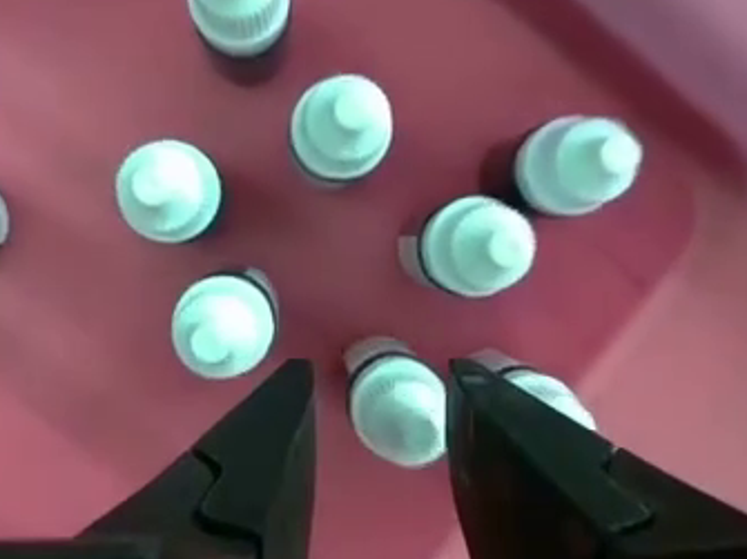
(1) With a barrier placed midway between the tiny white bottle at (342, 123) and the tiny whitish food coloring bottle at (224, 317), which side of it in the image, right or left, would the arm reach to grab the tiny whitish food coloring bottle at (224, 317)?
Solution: Left
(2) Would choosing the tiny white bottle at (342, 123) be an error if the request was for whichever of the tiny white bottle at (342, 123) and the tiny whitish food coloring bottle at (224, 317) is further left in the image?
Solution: Yes
